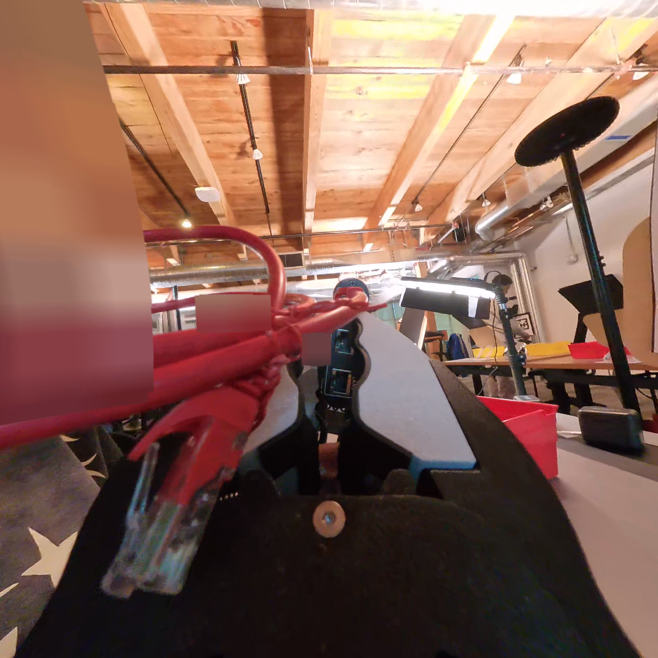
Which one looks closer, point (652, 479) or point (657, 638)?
point (657, 638)

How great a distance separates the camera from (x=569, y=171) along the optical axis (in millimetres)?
1372

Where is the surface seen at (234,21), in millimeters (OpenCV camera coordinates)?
(-685, -2241, 2009)

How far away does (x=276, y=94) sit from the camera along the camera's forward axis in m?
2.601

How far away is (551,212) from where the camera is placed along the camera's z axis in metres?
4.181

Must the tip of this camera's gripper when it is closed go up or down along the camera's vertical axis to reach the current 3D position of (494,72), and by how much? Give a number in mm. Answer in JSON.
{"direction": "up", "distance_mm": 1904}

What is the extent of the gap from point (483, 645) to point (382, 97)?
3622mm

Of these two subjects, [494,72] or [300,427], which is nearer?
[300,427]

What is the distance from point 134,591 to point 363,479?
0.165 m

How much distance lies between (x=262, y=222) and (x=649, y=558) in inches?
207.70

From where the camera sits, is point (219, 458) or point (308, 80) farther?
point (308, 80)

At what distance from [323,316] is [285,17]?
3019 millimetres

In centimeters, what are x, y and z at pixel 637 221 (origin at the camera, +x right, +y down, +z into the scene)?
(410.2, -143.4, 367.4)

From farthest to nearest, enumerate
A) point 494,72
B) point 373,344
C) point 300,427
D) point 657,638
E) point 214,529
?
point 494,72 → point 657,638 → point 373,344 → point 300,427 → point 214,529

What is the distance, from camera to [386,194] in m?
4.097

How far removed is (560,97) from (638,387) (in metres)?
2.919

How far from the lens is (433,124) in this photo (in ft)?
8.921

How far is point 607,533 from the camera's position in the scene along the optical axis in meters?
0.285

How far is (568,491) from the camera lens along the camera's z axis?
1.203 feet

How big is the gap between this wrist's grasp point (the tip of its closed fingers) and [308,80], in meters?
2.935

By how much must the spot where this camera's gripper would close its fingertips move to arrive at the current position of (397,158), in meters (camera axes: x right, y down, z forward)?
(0.891, -2.213, 3.451)

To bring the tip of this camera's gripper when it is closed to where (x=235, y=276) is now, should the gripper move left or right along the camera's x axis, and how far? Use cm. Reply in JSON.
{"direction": "left", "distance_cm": 166.2}

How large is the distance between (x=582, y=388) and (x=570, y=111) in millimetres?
1813

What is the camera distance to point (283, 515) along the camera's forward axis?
0.050 m

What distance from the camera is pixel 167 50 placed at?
2135 mm

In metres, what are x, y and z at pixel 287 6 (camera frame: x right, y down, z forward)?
(-0.204, -1.584, 1.355)

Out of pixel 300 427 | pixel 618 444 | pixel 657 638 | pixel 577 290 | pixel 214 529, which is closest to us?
pixel 214 529
